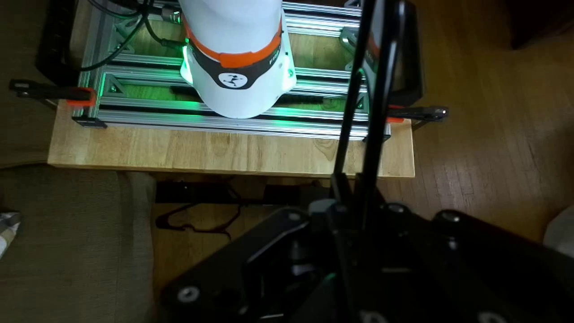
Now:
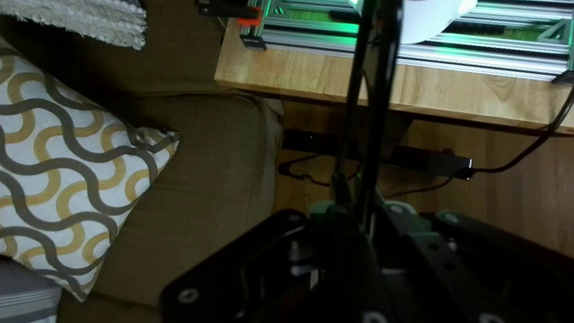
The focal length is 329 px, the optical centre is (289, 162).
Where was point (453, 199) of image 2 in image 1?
hidden
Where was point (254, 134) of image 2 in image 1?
[115, 200]
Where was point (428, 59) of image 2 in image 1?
[266, 130]
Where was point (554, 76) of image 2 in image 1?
[363, 137]
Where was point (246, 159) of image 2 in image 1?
[108, 230]
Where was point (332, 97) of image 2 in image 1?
[182, 170]
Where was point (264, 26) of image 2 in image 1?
[100, 106]
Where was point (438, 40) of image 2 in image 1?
[270, 114]
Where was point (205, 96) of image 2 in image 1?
[50, 166]
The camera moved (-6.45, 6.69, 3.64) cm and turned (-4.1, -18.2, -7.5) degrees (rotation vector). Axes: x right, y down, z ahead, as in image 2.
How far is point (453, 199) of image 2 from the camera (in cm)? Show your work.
Same point in image 1: hidden, so can't triangulate
Estimated depth ≈ 117.5 cm
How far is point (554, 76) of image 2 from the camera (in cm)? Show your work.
Same point in image 1: (363, 137)
Lens distortion: small
Without the rotation = (363, 137) rotated by (4.1, 18.2, 7.5) degrees = (491, 127)
Parallax in x = 491 − 554 = -63 px
Pixels from centre = 491 − 289 = 202 px
Depth = (focal length × move right − pixels from centre × move ahead) ÷ parallax = (329 × (-6.45) − 202 × 3.64) ÷ (-63) = (-2122.05 − 735.28) ÷ (-63) = -2857.33 ÷ (-63) = 45.4 cm
